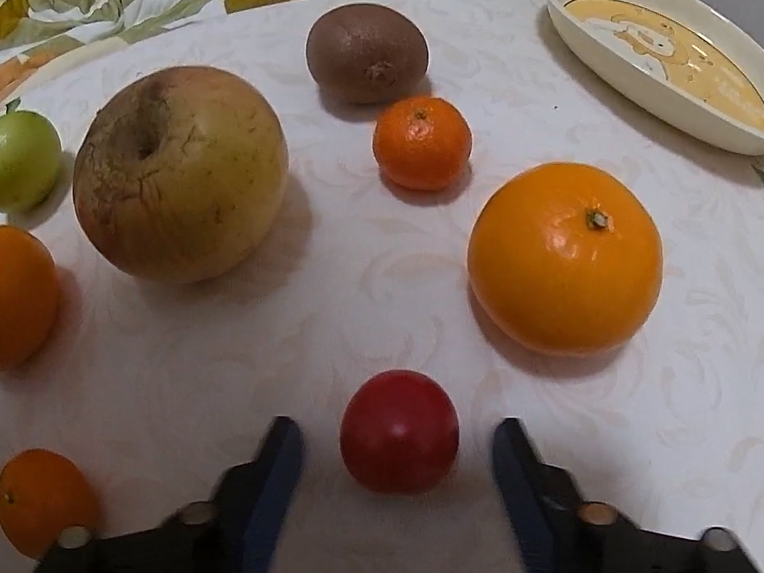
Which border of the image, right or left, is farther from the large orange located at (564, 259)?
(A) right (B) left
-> (B)
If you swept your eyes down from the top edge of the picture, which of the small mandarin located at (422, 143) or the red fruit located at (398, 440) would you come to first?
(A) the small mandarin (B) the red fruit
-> (A)
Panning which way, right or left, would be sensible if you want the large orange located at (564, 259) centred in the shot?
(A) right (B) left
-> (A)
